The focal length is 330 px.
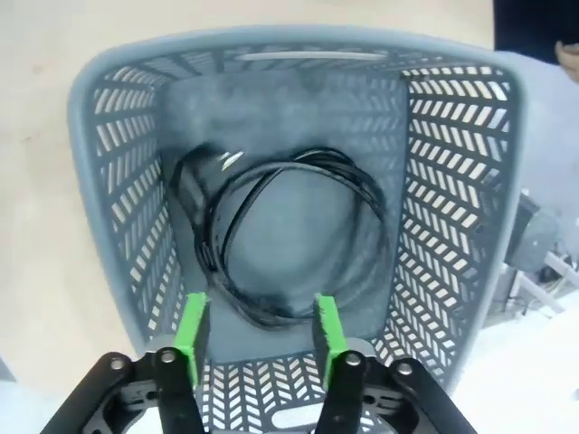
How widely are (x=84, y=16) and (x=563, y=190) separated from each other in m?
2.233

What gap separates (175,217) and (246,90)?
0.113 m

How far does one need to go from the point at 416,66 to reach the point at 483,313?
17.6 cm

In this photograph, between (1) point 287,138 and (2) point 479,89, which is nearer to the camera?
(2) point 479,89

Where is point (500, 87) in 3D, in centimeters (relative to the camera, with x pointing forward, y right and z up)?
(14.8, 12.0, 7.8)

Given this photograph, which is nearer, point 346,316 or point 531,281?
point 346,316

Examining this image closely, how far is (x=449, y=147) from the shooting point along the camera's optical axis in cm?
21.2

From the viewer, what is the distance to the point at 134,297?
15.1 cm

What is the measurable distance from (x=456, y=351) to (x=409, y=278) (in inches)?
3.37

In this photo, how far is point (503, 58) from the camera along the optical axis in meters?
0.126

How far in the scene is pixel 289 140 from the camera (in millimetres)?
247

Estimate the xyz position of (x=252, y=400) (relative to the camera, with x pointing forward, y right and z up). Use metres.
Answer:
(0.288, -0.036, -0.171)

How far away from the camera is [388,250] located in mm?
305

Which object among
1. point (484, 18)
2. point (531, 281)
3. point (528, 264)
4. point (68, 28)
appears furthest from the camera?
point (531, 281)

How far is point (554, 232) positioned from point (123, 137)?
1535 millimetres

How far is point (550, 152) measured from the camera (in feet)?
4.443

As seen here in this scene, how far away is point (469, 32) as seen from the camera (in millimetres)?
233

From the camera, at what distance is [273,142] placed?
245 mm

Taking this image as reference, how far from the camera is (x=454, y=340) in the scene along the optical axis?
22.8 cm

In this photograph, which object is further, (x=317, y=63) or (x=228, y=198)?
(x=228, y=198)

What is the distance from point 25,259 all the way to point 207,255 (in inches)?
7.47

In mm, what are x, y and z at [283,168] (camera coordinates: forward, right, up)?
(244, -5, 42)

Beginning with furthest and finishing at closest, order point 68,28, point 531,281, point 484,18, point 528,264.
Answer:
point 531,281 > point 528,264 > point 484,18 > point 68,28
